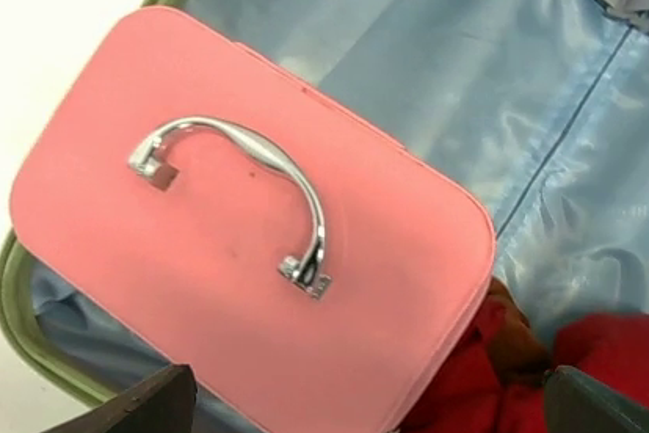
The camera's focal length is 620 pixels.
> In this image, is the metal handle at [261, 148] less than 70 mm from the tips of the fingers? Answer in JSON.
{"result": false}
